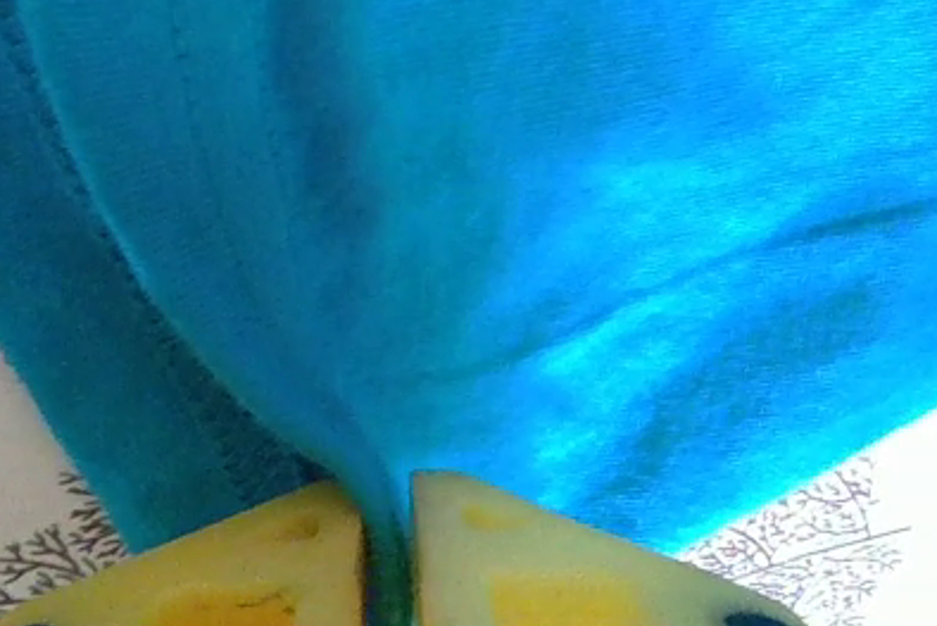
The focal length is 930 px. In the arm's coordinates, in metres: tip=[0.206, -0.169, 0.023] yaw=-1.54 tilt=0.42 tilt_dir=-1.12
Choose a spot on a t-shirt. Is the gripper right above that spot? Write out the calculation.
T-shirt: at (510, 39)
Going straight down, the gripper lands at: (361, 477)
Gap right in the image ≈ 0.016 m
Gap up in the image ≈ 0.047 m
Image right, in the arm's axes = (cos(yaw), sin(yaw)) = (cos(-1.54), sin(-1.54)) = (0.031, -1.000)
Image up, in the arm's axes = (-sin(yaw), cos(yaw)) = (1.000, 0.031)
Move = gap right × image right + gap up × image up = 0.016 × (0.031, -1.000) + 0.047 × (1.000, 0.031) = (0.047, -0.015) m
Target = tip + move = (0.206, -0.169) + (0.047, -0.015) = (0.253, -0.184) m
Length of the move = √(0.047² + (-0.015)²) = 0.049 m
Lined up (within 0.02 m)? 0.049 ≥ 0.02, so no
